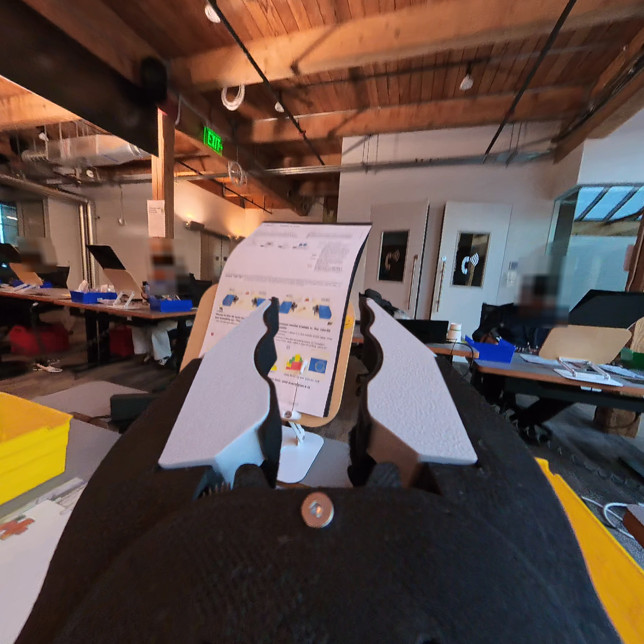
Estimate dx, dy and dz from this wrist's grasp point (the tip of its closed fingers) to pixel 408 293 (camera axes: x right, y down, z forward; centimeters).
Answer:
(136.6, -43.6, 413.1)

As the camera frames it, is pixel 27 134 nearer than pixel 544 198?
No

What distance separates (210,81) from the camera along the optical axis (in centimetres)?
300.6

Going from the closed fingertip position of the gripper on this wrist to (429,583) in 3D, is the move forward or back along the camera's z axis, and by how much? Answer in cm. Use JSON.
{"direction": "back", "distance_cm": 11.1}

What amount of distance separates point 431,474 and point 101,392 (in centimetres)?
99.0

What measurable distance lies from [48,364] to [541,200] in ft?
20.65

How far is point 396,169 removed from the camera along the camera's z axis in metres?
4.24

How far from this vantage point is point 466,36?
2262 millimetres

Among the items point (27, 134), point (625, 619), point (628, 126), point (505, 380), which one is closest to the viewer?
point (625, 619)

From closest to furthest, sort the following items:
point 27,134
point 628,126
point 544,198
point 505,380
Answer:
point 505,380, point 628,126, point 544,198, point 27,134

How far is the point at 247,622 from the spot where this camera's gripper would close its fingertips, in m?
0.13

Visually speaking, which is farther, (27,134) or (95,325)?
(27,134)

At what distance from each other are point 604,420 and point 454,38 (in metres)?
3.46

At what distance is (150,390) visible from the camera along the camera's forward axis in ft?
7.96

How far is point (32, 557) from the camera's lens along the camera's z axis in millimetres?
331

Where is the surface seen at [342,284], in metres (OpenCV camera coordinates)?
(0.038, -0.067, 0.489)

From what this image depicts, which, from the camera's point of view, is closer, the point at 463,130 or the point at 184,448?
the point at 184,448

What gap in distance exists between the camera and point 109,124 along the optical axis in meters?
2.67

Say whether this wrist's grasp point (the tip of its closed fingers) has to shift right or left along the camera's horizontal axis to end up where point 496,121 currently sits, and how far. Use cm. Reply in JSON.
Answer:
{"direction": "right", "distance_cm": 222.7}

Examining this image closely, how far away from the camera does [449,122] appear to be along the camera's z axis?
3474 millimetres

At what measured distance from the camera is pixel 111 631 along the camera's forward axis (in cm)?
3.8

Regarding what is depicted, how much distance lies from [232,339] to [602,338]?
1.95 metres

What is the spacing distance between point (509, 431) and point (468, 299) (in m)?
4.62

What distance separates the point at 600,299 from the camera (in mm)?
1200

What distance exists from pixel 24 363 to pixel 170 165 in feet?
8.71

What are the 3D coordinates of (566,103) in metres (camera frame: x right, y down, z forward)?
(2.793, -2.498, 3.093)

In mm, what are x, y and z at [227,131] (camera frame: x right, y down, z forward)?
(-1472, -2978, 4227)
